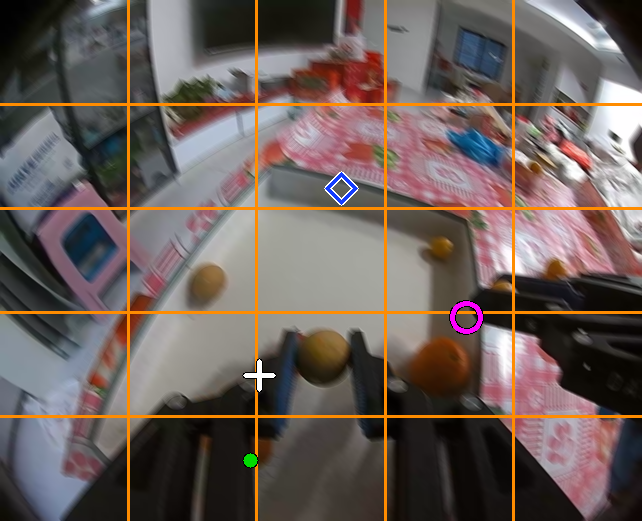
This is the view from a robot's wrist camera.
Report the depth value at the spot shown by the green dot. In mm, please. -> The depth is 49 mm.
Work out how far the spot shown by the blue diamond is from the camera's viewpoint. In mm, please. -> Somewhere near 234 mm.
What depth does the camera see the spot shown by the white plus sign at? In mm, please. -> 89 mm from the camera.
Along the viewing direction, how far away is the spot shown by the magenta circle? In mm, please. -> The camera is 165 mm from the spot shown by the magenta circle.
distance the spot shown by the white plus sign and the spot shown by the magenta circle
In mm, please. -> It's about 155 mm.
